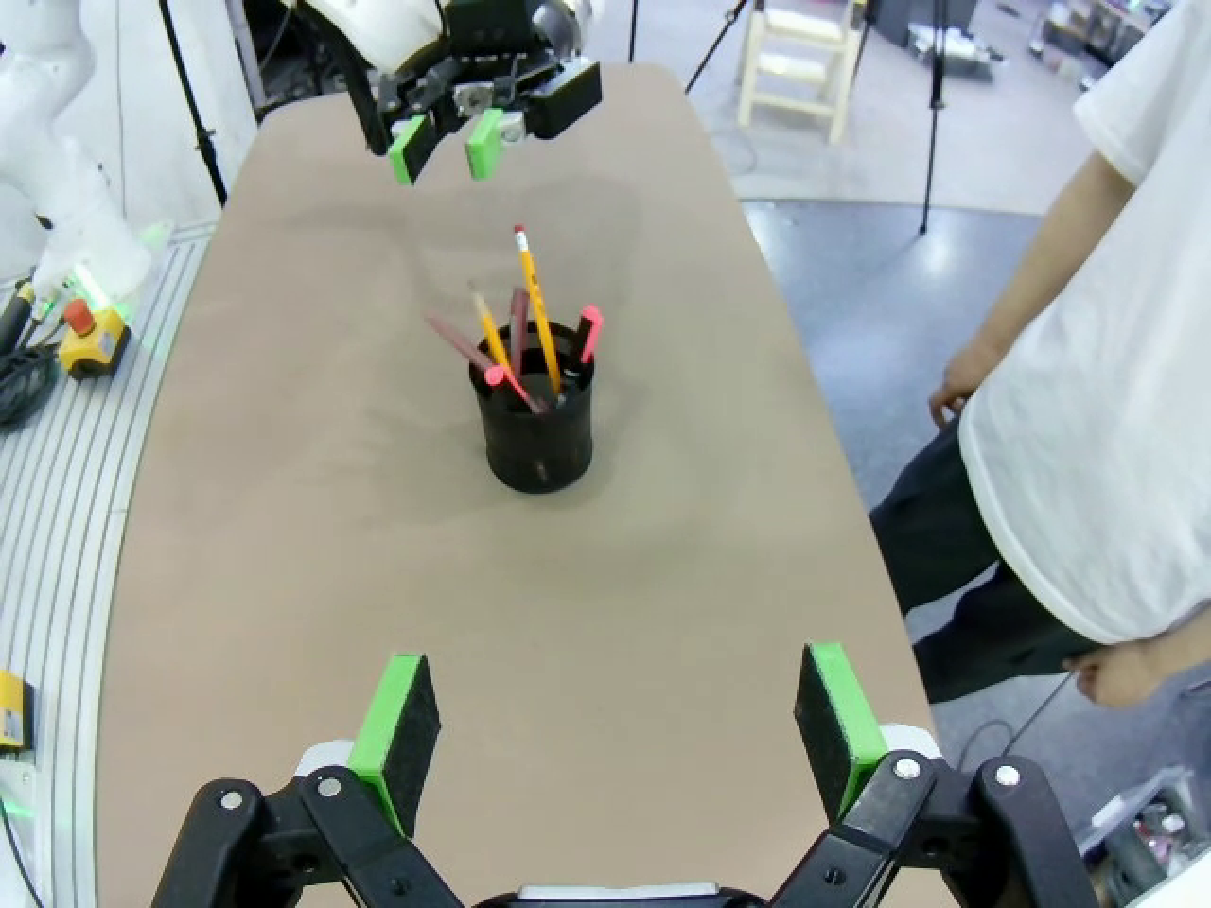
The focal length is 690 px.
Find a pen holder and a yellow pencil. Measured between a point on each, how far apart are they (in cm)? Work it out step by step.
Pen holder: at (540, 453), depth ≈ 46.6 cm
Yellow pencil: at (498, 349), depth ≈ 43.6 cm
Difference across the image ≈ 7.1 cm
Depth difference = 46.6 - 43.6 = 3.0 cm
Straight-line distance = √(difference across the image² + depth difference²) = √(7.1² + 3.0²) = 7.7 cm
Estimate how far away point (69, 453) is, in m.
0.673
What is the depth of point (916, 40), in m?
3.072
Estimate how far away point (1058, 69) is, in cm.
356.6
